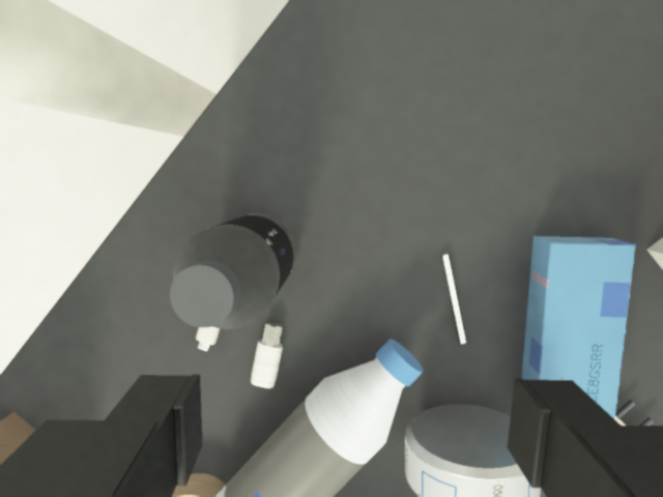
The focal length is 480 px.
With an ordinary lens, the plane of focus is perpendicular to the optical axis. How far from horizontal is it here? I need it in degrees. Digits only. 10
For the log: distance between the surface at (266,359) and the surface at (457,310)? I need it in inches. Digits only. 5.5
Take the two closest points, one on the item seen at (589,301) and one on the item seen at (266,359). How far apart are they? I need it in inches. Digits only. 6.9
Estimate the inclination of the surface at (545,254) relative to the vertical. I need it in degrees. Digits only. 2
